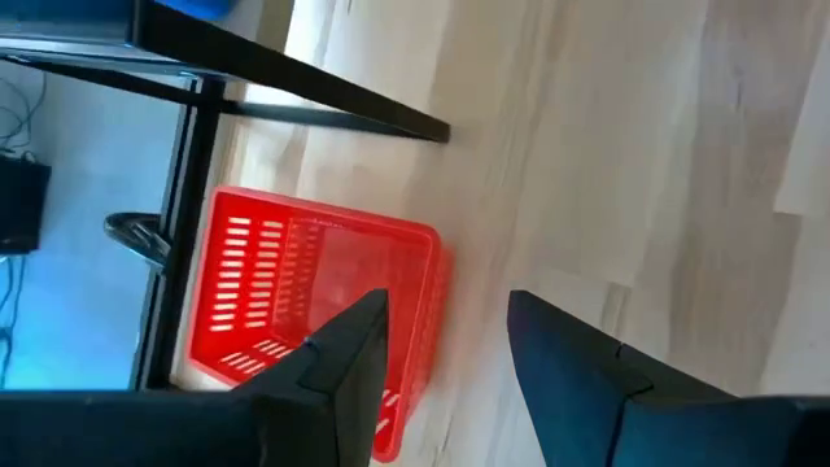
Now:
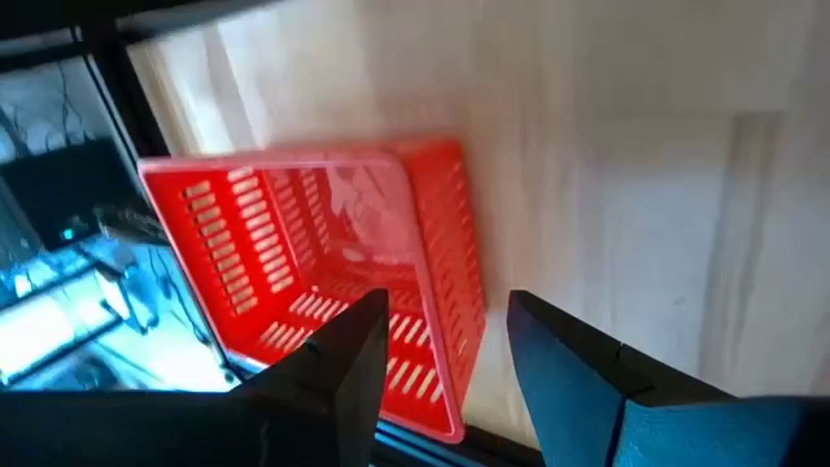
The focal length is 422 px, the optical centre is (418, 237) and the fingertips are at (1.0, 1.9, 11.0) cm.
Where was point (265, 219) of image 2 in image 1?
[271, 266]
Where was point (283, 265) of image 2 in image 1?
[264, 308]
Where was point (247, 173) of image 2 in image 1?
[277, 226]
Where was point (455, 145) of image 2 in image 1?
[453, 249]
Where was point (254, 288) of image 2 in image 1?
[235, 316]
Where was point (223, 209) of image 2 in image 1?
[248, 243]
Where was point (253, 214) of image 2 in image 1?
[265, 258]
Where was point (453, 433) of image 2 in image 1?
[388, 457]
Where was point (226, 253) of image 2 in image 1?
[231, 277]
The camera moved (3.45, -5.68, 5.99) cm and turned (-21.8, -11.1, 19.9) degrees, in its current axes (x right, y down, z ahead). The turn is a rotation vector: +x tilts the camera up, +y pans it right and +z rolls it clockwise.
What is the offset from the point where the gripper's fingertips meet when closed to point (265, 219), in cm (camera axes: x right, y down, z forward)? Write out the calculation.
In image 1: (271, 266)
Lens distortion: small
Corrected for the turn = (271, 266) rotated by (21.8, 11.1, -19.9) degrees = (345, 141)
Shift in x = 345 - 265 = 80 px
Pixels from centre = 345 - 418 = -73 px
Depth = (focal length × move right - pixels from centre × move ahead) / shift = (422 × 3.45 - (-73) × 5.99) / 80 = (1455.9 - (-437.27)) / 80 = 1893.17 / 80 = 23.7 cm
Right of the camera = (x - centre x) × depth / focal length = (265 - 418) × 23.7 / 422 = -8.6 cm
Down from the camera = (y - centre y) × depth / focal length = (219 - 237) × 23.7 / 422 = -1.0 cm
From the fingertips = (right, down, depth) - fingertips = (-8.6, -1.0, 23.7) - (1.0, 1.9, 11.0) = (-9.6, -2.9, 12.7) cm
Between the fingers? no
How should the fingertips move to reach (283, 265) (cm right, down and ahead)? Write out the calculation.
In image 1: (264, 308)
Lens distortion: small
Corrected for the turn = (264, 308) rotated by (21.8, 11.1, -19.9) degrees = (356, 181)
Shift in y = 181 - 265 = -84 px
Pixels from centre = 181 - 237 = -56 px
Depth = (focal length × move down - pixels from centre × move ahead) / shift = (422 × (-5.68) - (-56) × 5.99) / (-84) = (-2396.96 - (-335.44)) / (-84) = -2061.52 / (-84) = 24.5 cm
Right of the camera = (x - centre x) × depth / focal length = (283 - 418) × 24.5 / 422 = -7.8 cm
Down from the camera = (y - centre y) × depth / focal length = (265 - 237) × 24.5 / 422 = 1.6 cm
From the fingertips = (right, down, depth) - fingertips = (-7.8, 1.6, 24.5) - (1.0, 1.9, 11.0) = (-8.8, -0.3, 13.5) cm
Between the fingers? no
